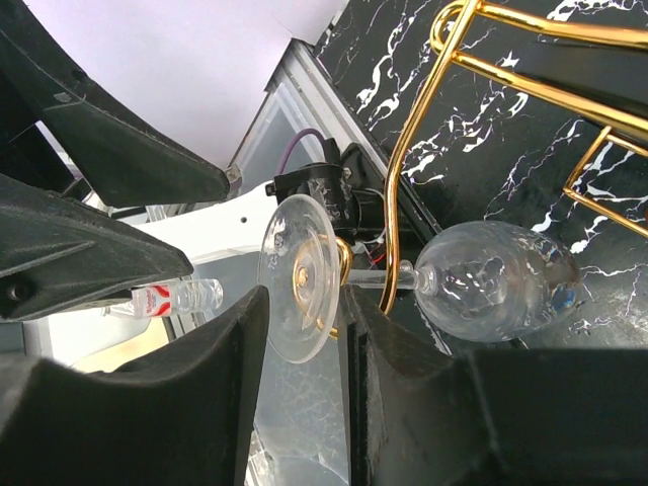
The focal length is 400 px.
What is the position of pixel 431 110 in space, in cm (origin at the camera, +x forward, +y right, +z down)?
(42.9, 11.6, -14.7)

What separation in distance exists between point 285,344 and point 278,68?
563mm

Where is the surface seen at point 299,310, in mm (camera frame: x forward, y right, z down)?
(169, -11, 27)

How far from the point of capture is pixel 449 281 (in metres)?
0.213

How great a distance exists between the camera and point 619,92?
0.275 feet

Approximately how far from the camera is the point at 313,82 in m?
0.573

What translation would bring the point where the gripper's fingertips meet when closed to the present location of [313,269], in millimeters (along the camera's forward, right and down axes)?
(15, 3, -7)

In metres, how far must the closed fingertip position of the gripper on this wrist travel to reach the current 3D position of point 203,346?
0.066

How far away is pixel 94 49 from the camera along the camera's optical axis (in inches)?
18.96

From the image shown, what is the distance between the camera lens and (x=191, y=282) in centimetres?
76.0

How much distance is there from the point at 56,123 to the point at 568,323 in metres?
0.383

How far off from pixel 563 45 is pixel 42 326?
96.54 inches

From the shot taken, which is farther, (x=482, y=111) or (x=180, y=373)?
(x=482, y=111)

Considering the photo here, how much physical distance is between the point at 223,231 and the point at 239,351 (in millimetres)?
304

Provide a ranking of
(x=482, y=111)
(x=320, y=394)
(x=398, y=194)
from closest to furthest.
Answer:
(x=482, y=111), (x=398, y=194), (x=320, y=394)

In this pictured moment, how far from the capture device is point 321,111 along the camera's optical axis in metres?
0.561

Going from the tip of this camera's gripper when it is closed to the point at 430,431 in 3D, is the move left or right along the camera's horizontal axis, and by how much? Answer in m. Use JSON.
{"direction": "right", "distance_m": 0.022}

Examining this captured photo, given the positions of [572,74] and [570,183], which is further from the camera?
[570,183]

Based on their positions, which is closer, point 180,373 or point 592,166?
point 180,373

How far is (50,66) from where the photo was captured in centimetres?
16.3

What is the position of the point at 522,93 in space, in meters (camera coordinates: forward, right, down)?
(0.359, 0.180, -0.139)

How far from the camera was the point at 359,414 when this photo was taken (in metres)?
0.097

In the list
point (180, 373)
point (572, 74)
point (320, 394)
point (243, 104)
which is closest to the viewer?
point (180, 373)

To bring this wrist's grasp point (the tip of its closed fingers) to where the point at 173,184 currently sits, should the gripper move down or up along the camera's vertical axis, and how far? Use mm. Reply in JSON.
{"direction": "up", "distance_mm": 47}

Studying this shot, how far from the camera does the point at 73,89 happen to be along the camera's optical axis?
0.546 feet

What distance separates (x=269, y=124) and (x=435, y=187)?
0.339 m

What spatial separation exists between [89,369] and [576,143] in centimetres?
219.3
